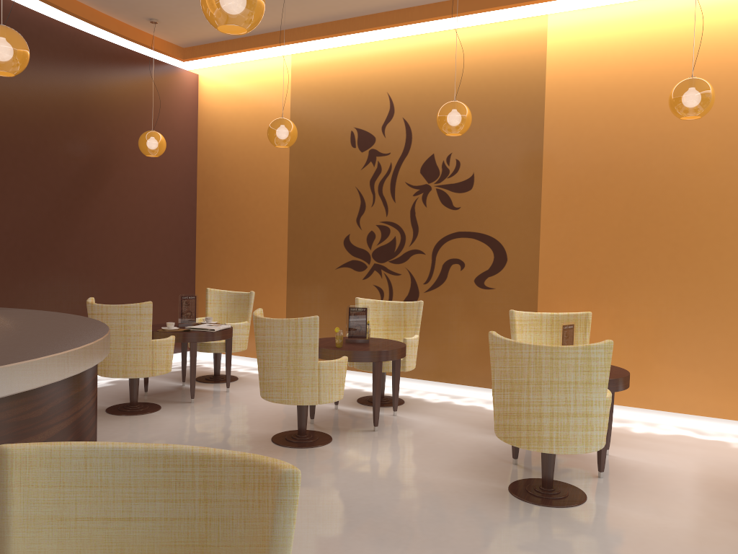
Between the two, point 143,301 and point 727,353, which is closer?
point 727,353

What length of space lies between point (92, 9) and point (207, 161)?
7.51 ft

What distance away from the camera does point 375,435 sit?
521 cm

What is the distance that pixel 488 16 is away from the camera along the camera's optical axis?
642 centimetres

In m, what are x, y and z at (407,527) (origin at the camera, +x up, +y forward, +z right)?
(-1.36, 3.47, 0.21)

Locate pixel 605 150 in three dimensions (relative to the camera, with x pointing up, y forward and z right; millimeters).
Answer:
(1201, 6069, 2248)

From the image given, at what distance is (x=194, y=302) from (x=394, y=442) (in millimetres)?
2731

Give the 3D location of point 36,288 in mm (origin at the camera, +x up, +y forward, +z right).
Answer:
(-121, 6492, -3379)

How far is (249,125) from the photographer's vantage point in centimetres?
814

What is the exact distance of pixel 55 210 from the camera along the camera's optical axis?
6682mm

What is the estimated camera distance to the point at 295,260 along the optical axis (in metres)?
7.84

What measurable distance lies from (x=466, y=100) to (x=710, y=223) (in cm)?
265

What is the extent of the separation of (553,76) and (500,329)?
2567mm

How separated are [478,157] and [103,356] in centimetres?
485

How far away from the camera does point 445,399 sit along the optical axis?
21.6 ft

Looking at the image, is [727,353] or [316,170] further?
[316,170]

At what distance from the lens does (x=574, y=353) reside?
3605 mm

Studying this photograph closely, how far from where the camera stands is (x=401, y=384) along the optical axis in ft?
23.9

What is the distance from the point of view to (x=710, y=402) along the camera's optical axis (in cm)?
568

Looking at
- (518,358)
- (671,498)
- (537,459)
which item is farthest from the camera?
(537,459)

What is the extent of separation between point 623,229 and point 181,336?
4.29m

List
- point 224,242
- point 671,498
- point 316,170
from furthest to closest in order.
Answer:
point 224,242 > point 316,170 > point 671,498

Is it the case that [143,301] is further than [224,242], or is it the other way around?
[224,242]
